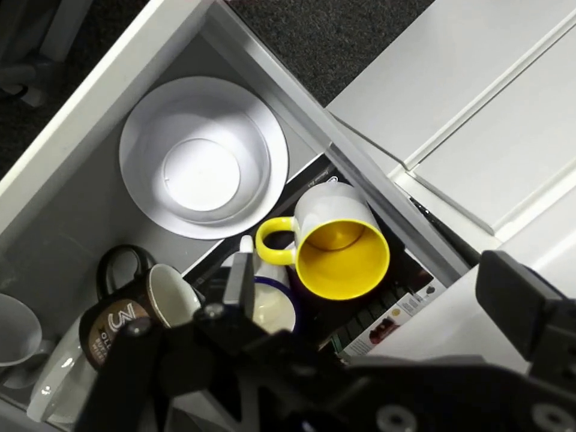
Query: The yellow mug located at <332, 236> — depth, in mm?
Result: 441 millimeters
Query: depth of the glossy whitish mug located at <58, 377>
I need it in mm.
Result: 399 millimeters
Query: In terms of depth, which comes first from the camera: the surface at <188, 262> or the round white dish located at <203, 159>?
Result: the round white dish located at <203, 159>
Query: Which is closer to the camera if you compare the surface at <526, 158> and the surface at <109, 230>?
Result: the surface at <526, 158>
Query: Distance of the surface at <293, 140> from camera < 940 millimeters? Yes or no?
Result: yes
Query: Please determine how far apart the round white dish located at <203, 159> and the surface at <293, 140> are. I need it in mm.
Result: 99 millimeters
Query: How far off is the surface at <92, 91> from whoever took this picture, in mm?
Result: 258 millimeters
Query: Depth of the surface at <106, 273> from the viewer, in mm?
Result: 443 millimeters
